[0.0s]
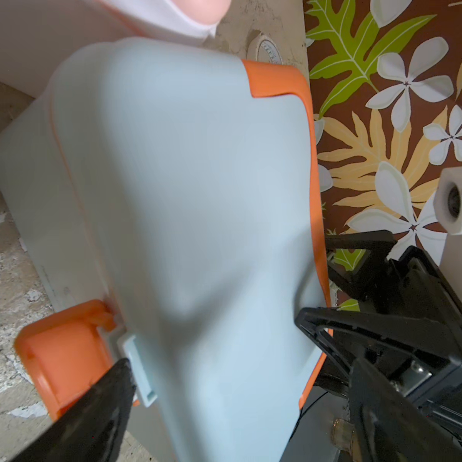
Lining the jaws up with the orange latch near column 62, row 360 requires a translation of 2.7 inches to the left and 0.1 inches up.
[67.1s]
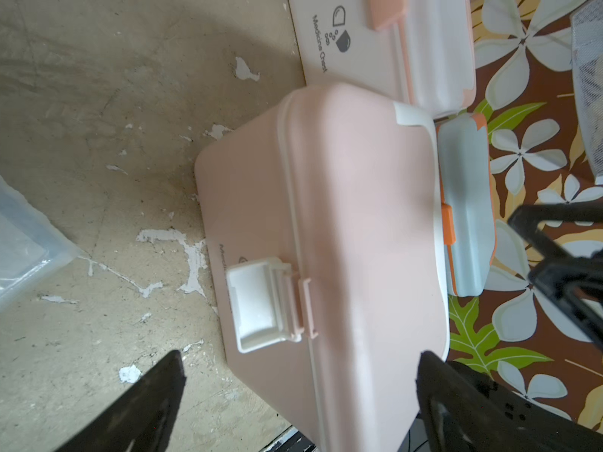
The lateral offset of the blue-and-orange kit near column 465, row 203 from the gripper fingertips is 7.6 inches to the right.
